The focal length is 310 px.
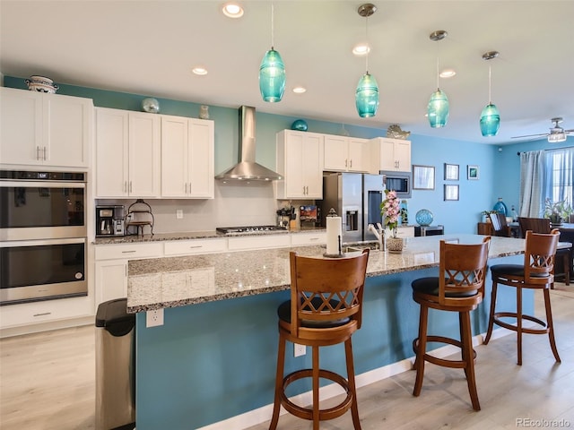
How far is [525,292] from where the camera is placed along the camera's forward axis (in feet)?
10.8

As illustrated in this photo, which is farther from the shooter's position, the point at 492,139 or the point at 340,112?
the point at 492,139

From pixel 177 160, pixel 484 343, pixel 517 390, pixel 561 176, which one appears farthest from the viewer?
pixel 561 176

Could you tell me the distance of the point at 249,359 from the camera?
1836 mm

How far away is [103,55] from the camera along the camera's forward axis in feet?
9.31

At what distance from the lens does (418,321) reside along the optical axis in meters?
2.56

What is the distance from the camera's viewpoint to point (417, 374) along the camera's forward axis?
2164 mm

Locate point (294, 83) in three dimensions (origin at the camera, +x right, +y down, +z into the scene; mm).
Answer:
(85, -1463, 3500)

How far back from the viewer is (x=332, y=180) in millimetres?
4715

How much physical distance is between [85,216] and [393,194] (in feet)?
9.95

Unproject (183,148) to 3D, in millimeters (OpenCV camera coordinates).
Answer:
(-1284, -829, 3898)

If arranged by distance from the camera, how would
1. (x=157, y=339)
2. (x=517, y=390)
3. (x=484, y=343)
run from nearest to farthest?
(x=157, y=339)
(x=517, y=390)
(x=484, y=343)

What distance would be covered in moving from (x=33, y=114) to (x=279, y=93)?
105 inches

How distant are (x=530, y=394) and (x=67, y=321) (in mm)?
4170

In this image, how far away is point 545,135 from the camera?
6133mm

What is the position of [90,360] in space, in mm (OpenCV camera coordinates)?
(-1663, 1231, 2656)

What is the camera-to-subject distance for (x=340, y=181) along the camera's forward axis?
14.9 ft

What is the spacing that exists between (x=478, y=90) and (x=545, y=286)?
2.39 meters

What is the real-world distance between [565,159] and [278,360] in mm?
7445

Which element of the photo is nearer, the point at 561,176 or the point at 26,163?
the point at 26,163

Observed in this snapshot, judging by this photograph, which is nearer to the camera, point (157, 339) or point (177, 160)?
point (157, 339)

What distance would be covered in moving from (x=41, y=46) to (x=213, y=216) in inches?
98.1

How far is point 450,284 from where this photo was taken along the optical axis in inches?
82.0
